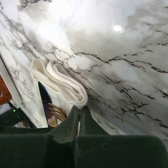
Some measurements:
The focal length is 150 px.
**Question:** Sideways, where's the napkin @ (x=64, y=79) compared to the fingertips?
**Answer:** Left 0.017 m.

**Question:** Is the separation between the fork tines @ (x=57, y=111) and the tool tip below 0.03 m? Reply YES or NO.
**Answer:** NO.

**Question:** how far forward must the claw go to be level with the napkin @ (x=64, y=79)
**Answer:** About 0.021 m.

